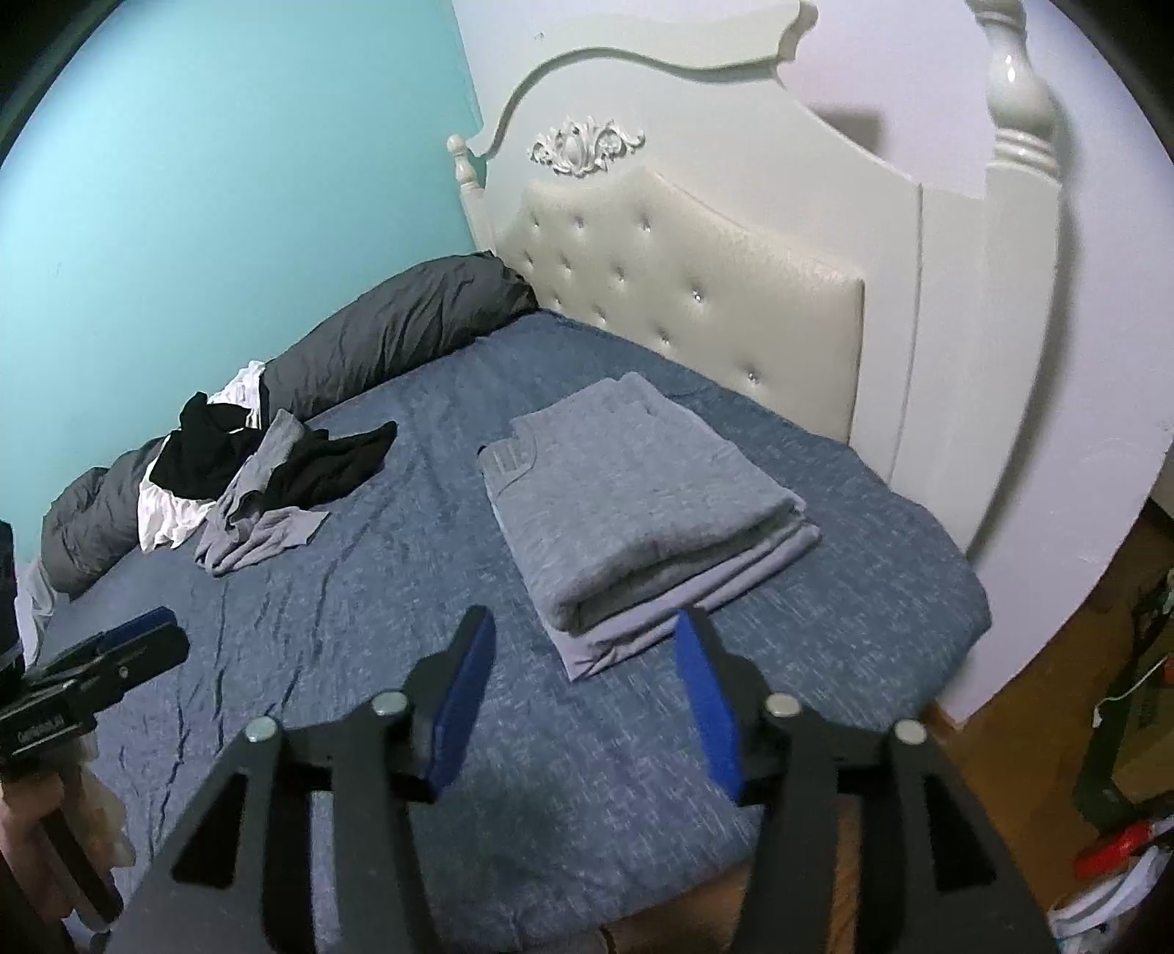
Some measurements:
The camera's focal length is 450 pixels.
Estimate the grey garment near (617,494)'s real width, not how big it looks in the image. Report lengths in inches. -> 8.7 inches
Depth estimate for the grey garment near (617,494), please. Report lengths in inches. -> 15.5 inches
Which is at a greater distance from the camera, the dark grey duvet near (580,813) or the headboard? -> the headboard
